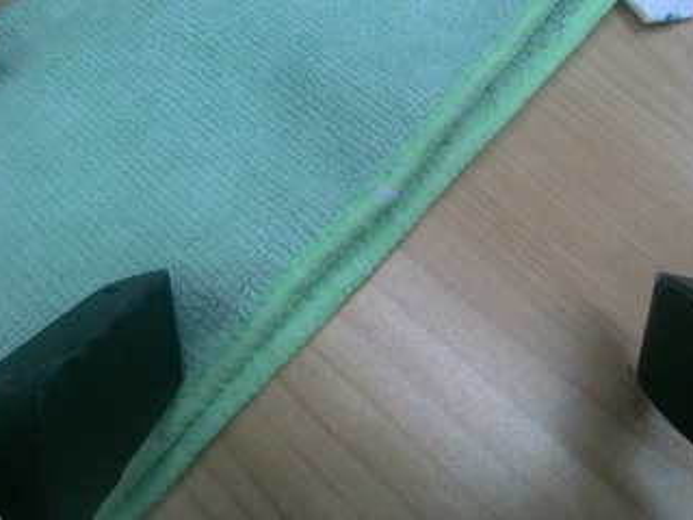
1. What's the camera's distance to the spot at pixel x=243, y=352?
0.096 meters
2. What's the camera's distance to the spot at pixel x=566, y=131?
0.120 meters
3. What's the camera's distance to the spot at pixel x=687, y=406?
0.072 meters
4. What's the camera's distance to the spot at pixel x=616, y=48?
0.131 meters
